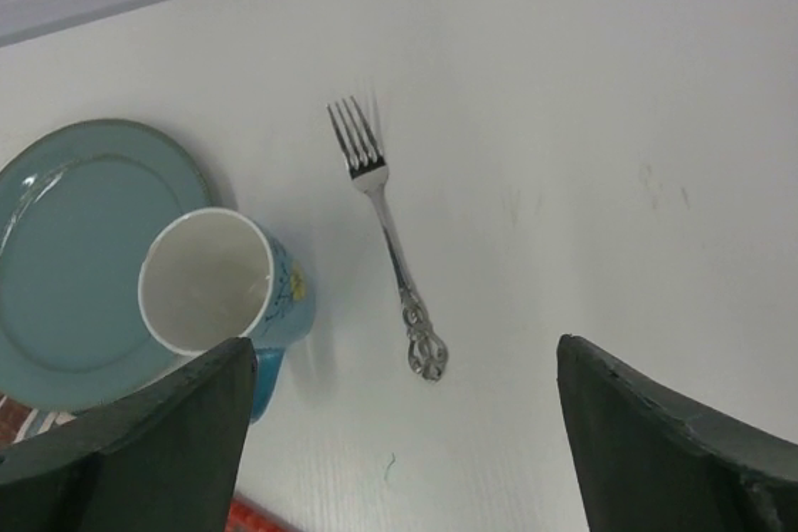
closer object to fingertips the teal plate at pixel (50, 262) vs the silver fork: silver fork
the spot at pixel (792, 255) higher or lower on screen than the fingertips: higher
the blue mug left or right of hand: left
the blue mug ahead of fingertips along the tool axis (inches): 6.8
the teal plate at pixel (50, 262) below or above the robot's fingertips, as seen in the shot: above
